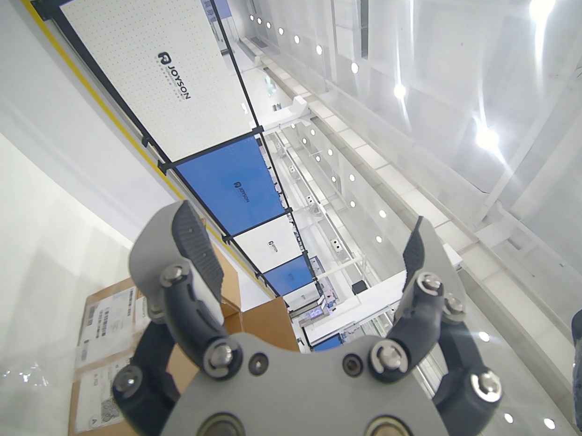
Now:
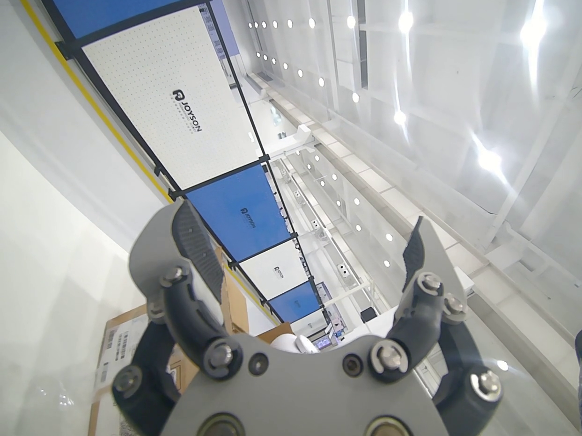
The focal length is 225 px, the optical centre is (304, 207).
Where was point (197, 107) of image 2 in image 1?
[185, 72]
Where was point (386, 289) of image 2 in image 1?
[377, 264]
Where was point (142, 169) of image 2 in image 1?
[128, 139]
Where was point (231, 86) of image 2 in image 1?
[223, 52]
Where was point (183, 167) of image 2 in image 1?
[172, 137]
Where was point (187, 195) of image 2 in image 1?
[178, 168]
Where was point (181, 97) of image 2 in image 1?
[168, 60]
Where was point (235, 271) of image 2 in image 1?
[229, 244]
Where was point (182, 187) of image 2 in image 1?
[172, 159]
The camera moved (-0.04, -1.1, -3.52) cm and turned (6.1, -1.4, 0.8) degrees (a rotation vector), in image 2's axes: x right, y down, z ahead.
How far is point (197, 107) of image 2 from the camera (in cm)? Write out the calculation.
In image 1: (185, 72)
Lens distortion: too large to triangulate
Depth by eye ≈ 207.2 cm
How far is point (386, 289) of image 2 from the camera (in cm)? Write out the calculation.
In image 1: (377, 264)
Lens distortion: small
With the camera's turn undone = (377, 264) rotated by (-6.1, 1.4, -0.8) degrees = (387, 290)
Shift in x = 387 − 386 = 1 px, too small to triangulate
Depth by eye ≈ 598.2 cm
